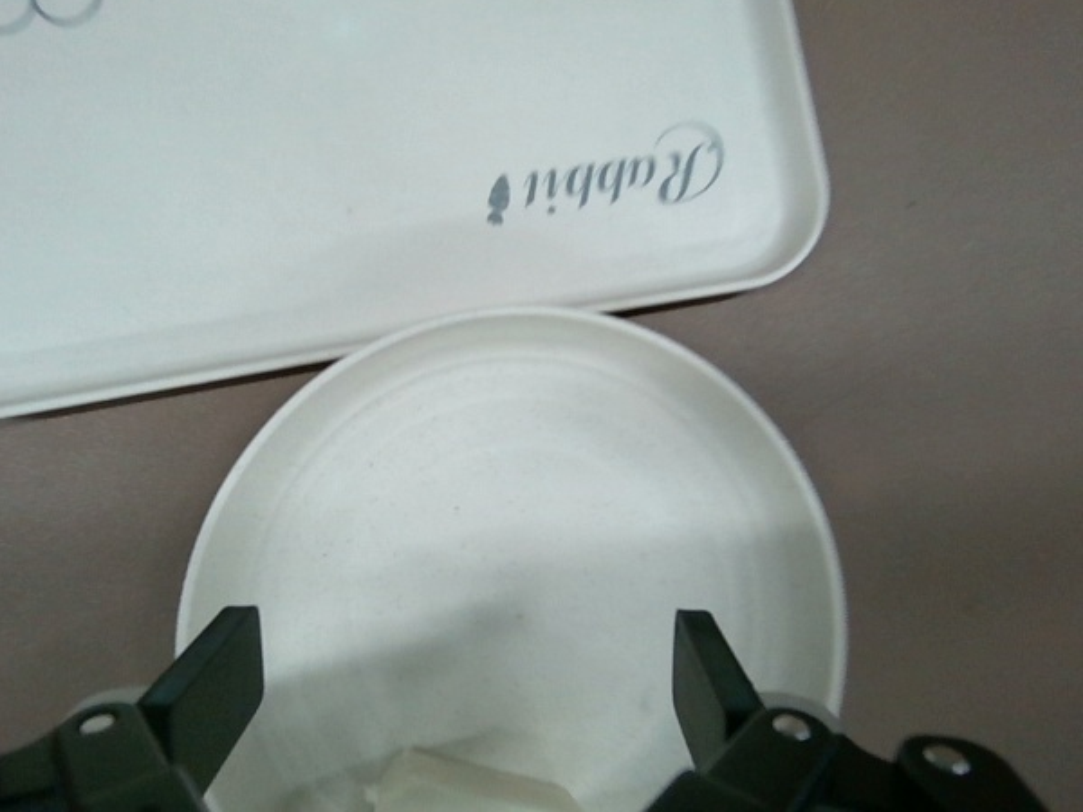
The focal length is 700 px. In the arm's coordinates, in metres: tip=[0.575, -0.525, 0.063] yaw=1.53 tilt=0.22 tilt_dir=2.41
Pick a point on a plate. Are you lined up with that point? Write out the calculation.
Plate: pixel (524, 470)
Going straight down, the gripper lands at: (452, 593)
Offset right in the picture: about 0.024 m
Offset up in the picture: about 0.040 m
Picture right, in the arm's axes = (cos(yaw), sin(yaw)) = (cos(1.53), sin(1.53)) = (0.041, 0.999)
Picture up, in the arm's axes = (-sin(yaw), cos(yaw)) = (-0.999, 0.041)
Move = offset right * picture right + offset up * picture up = 0.024 * (0.041, 0.999) + 0.040 * (-0.999, 0.041) = (-0.039, 0.026) m
Goal = tip + move = (0.575, -0.525) + (-0.039, 0.026) = (0.536, -0.499) m
Length of the move = sqrt((-0.039)^2 + 0.026^2) = 0.047 m
Lined up (within 0.02 m)? 0.047 >= 0.02, so no
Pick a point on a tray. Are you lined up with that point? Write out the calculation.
Tray: pixel (291, 181)
Going straight down, the gripper lands at: (452, 593)
Offset right in the picture: about -0.051 m
Offset up in the picture: about 0.135 m
Picture right, in the arm's axes = (cos(yaw), sin(yaw)) = (cos(1.53), sin(1.53)) = (0.041, 0.999)
Picture up, in the arm's axes = (-sin(yaw), cos(yaw)) = (-0.999, 0.041)
Move = offset right * picture right + offset up * picture up = -0.051 * (0.041, 0.999) + 0.135 * (-0.999, 0.041) = (-0.137, -0.045) m
Goal = tip + move = (0.575, -0.525) + (-0.137, -0.045) = (0.438, -0.570) m
Length of the move = sqrt((-0.137)^2 + (-0.045)^2) = 0.144 m
Lined up (within 0.02 m)? 0.144 >= 0.02, so no
